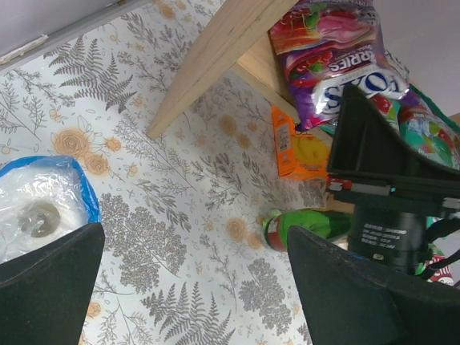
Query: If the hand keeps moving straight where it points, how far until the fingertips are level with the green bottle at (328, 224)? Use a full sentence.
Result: Ignoring sideways offset, the green bottle at (328, 224) is ahead of the fingertips along the gripper's axis by 16.9 cm.
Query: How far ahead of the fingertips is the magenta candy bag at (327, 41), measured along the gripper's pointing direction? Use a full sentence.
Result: The gripper's remaining advance to be level with the magenta candy bag at (327, 41) is 22.7 cm.
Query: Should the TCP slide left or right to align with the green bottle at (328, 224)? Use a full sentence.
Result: From the hand's current position, the green bottle at (328, 224) is to the right.
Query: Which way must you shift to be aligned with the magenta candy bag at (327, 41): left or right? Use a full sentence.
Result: The lateral correction needed for the magenta candy bag at (327, 41) is to the right.
